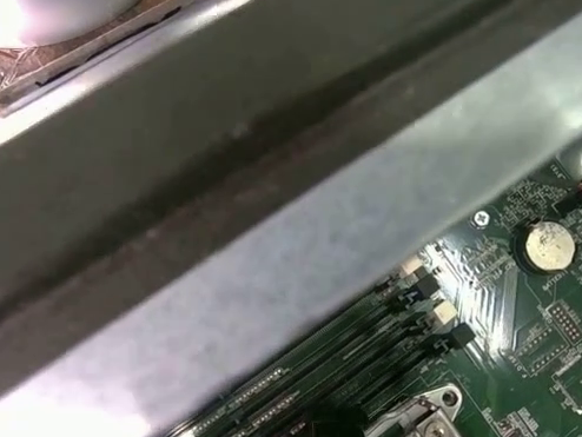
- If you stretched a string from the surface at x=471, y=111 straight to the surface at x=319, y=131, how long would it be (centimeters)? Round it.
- 1 cm
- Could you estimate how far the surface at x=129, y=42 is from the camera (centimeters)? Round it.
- 23 cm
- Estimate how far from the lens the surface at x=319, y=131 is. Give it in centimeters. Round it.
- 3 cm
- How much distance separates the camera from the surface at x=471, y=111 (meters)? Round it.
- 0.03 m
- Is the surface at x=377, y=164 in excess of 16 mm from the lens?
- yes
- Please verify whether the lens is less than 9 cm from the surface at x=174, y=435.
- no
